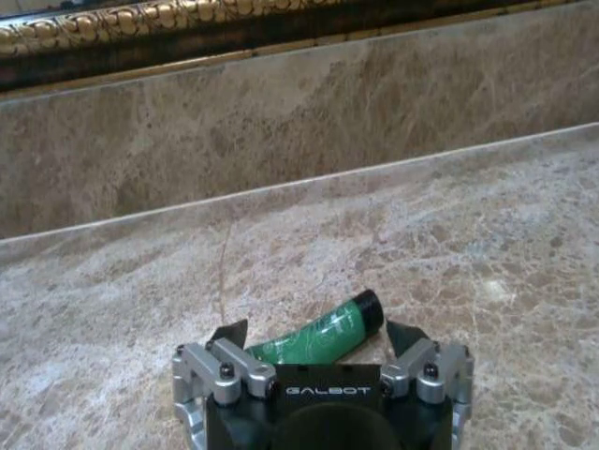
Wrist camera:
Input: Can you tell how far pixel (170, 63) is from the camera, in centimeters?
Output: 33.5 centimeters
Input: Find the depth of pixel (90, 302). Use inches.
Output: 11.5 inches
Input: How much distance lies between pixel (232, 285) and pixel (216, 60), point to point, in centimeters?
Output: 19.1 centimeters
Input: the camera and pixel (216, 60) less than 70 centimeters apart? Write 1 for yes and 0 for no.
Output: 1
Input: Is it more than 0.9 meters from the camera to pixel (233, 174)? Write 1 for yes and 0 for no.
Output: 0
